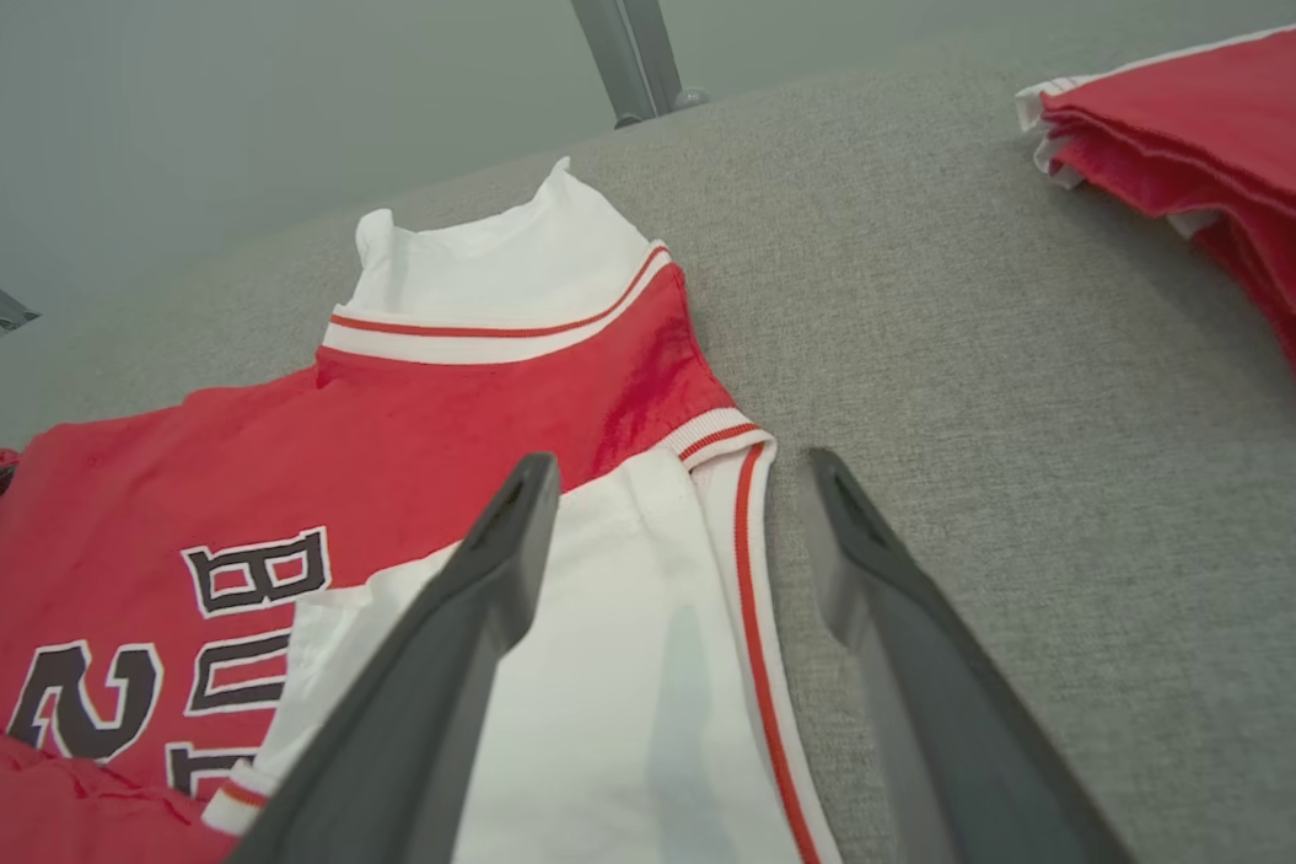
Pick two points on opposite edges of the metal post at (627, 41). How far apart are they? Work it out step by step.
Actual size: about 7.5 cm
Endpoints: (592, 55), (666, 28)
Size in the image = sqrt((666 - 592)^2 + (55 - 28)^2) = 79 px
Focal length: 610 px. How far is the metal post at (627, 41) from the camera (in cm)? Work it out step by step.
Distance = focal length * actual size / size in the image = 610 * 7.5 / 79 = 57.9 cm
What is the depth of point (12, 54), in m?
0.581
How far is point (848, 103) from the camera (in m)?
0.290
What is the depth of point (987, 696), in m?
0.063
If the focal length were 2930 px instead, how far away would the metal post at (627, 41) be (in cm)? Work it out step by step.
Distance = focal length * actual size / size in the image = 2930 * 7.5 / 79 = 278.2 cm
